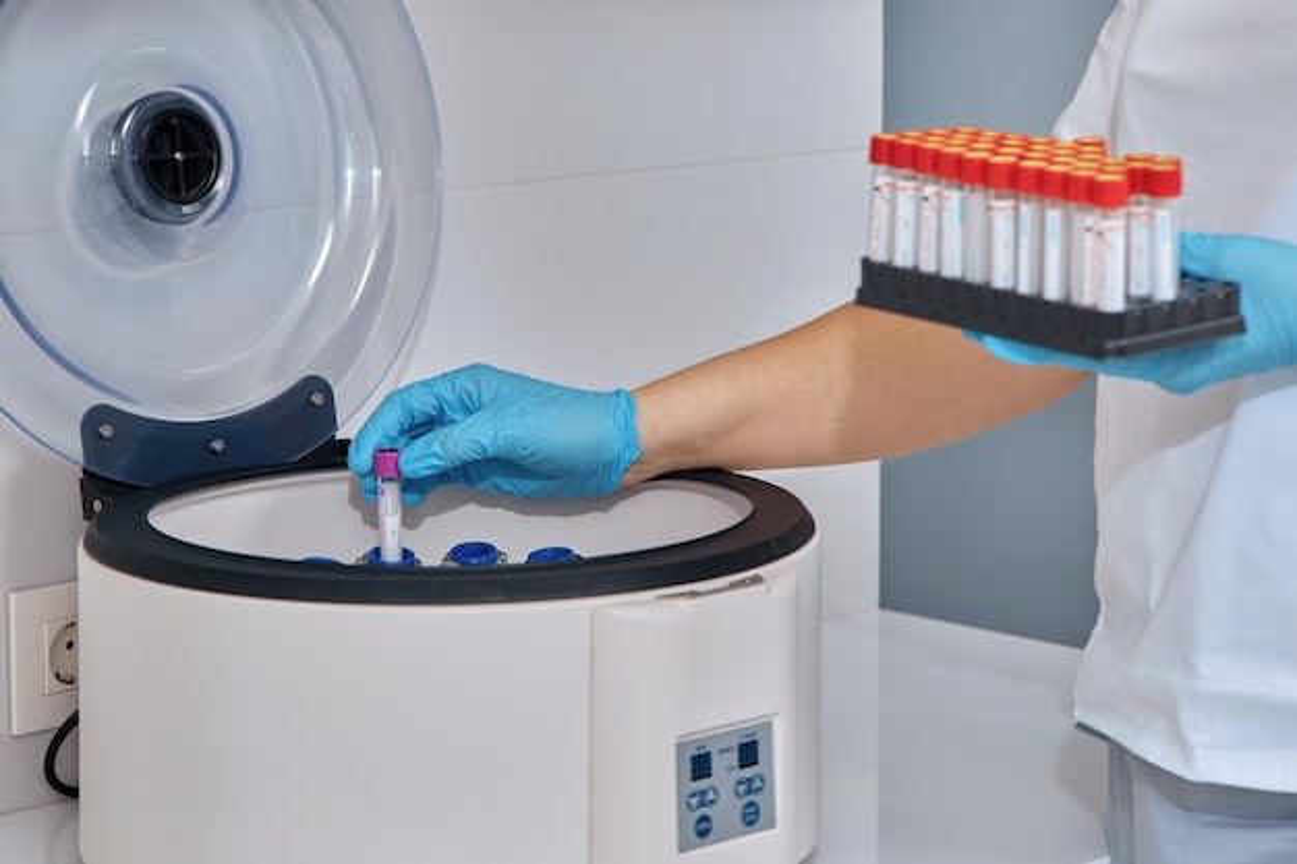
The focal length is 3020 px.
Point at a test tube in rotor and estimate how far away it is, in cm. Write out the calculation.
Position in the image: (388, 508)
Endpoints: (386, 448), (392, 564)
Size in the image = √((392 - 386)² + (564 - 448)²) = 116 px
Actual size ≈ 6.7 cm
Distance from the camera = focal length × actual size / size in the image = 3020 × 6.7 / 116 = 174.4 cm
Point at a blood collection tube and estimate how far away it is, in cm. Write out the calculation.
Position in the image: (1165, 224)
Endpoints: (1165, 158), (1165, 299)
Size in the image = 299 - 158 = 141 px
Actual size ≈ 6.8 cm
Distance from the camera = focal length × actual size / size in the image = 3020 × 6.8 / 141 = 145.6 cm
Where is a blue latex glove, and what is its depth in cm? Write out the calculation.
Position in the image: (500, 436)
Endpoints: (357, 434), (639, 438)
Size in the image = √((639 - 357)² + (438 - 434)²) = 282 px
Actual size ≈ 16.6 cm
Distance from the camera = focal length × actual size / size in the image = 3020 × 16.6 / 282 = 177.8 cm
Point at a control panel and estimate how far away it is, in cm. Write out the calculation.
Position in the image: (726, 786)
Endpoints: (690, 850), (761, 722)
Size in the image = √((761 - 690)² + (850 - 722)²) = 146 px
Actual size ≈ 7.8 cm
Distance from the camera = focal length × actual size / size in the image = 3020 × 7.8 / 146 = 161.3 cm
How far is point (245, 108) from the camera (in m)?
1.792
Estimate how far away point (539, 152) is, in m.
2.047
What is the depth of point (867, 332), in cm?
180.6
